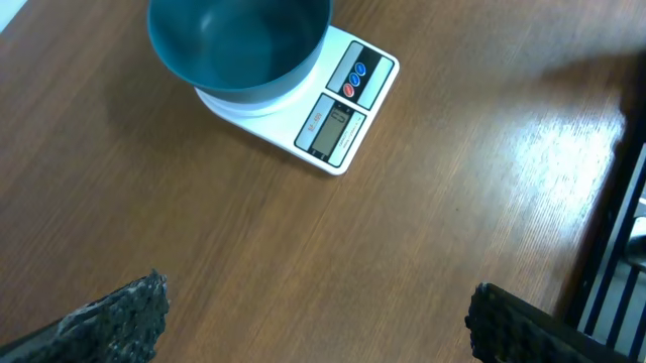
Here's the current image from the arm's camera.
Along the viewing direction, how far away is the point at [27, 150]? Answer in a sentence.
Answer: The distance from the camera to the point at [27, 150] comes out to 0.386 m.
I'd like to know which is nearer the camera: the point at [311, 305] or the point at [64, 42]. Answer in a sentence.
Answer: Looking at the point at [311, 305] and the point at [64, 42], what sits nearer the lens is the point at [311, 305].
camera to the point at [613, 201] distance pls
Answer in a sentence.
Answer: The picture puts the point at [613, 201] at a depth of 0.337 m.
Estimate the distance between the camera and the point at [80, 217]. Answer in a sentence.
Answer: Looking through the camera, the point at [80, 217] is about 0.365 m away.
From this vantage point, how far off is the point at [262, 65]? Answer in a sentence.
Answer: The point at [262, 65] lies at roughly 0.352 m from the camera.
